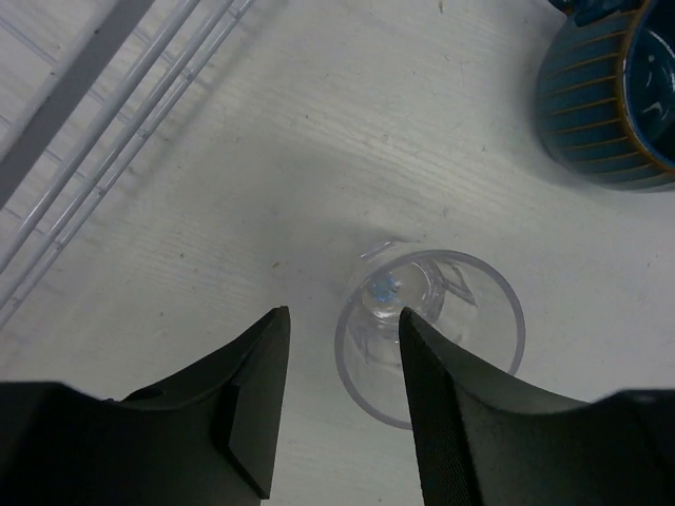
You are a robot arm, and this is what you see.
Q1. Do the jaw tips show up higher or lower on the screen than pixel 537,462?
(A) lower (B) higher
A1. (B)

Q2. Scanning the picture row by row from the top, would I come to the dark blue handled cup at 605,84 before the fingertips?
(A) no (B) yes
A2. (B)

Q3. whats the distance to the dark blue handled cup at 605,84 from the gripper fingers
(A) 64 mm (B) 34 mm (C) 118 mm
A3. (C)

